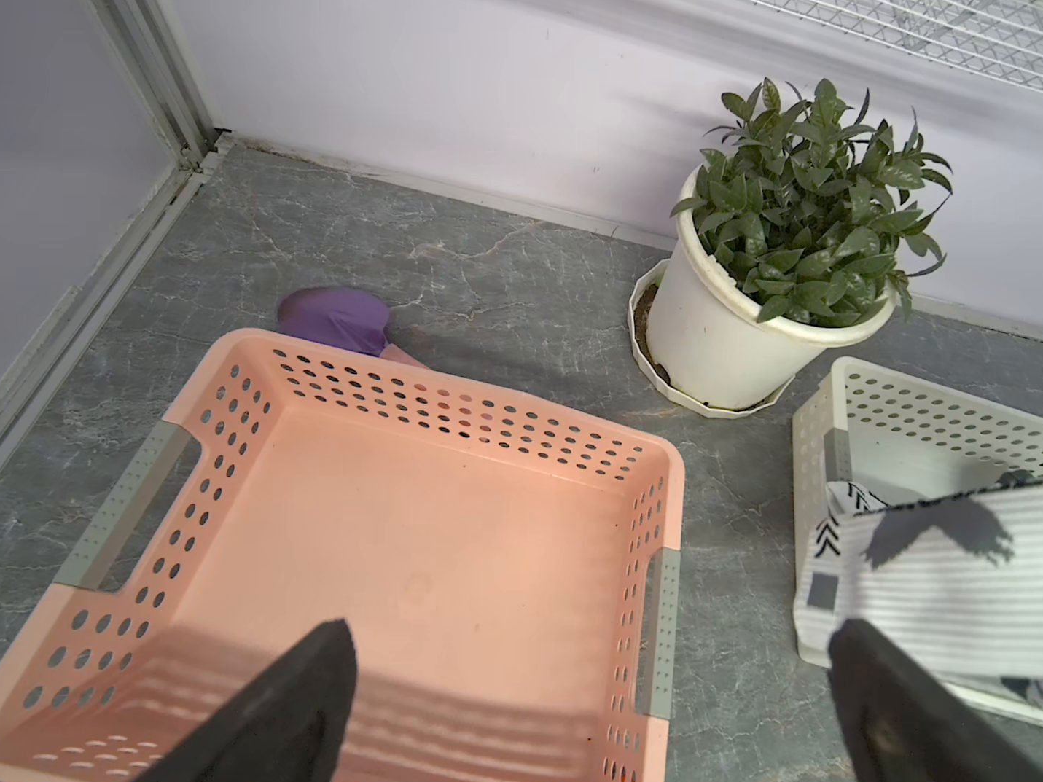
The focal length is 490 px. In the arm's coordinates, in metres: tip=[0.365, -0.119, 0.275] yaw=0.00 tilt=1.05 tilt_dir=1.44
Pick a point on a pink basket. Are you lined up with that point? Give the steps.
Pink basket: at (398, 498)
Where the gripper would land if lowered straight down: (491, 689)
Offset right in the picture ≈ -0.076 m
Offset up in the picture ≈ 0.109 m
Picture right, in the arm's axes = (cos(yaw), sin(yaw)) = (cos(0.00), sin(0.00)) = (1.000, 0.000)
Picture up, in the arm's axes = (-sin(yaw), cos(yaw)) = (0.000, 1.000)
Move = offset right × picture right + offset up × picture up = -0.076 × (1.000, 0.000) + 0.109 × (0.000, 1.000) = (-0.076, 0.109) m
New position = tip + move = (0.365, -0.119) + (-0.076, 0.109) = (0.289, -0.010) m
Distance to move = √((-0.076)² + 0.109²) = 0.133 m
Lined up (within 0.02 m)? 0.133 ≥ 0.02, so no
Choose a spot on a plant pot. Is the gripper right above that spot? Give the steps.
Plant pot: at (729, 358)
Where the gripper would land if lowered straight down: (491, 689)
Offset right in the picture ≈ 0.151 m
Offset up in the picture ≈ 0.198 m
Picture right, in the arm's axes = (cos(yaw), sin(yaw)) = (cos(0.00), sin(0.00)) = (1.000, 0.000)
Picture up, in the arm's axes = (-sin(yaw), cos(yaw)) = (0.000, 1.000)
Move = offset right × picture right + offset up × picture up = 0.151 × (1.000, 0.000) + 0.198 × (0.000, 1.000) = (0.151, 0.198) m
New position = tip + move = (0.365, -0.119) + (0.151, 0.198) = (0.516, 0.079) m
Distance to move = √(0.151² + 0.198²) = 0.249 m
Lined up (within 0.02 m)? 0.249 ≥ 0.02, so no
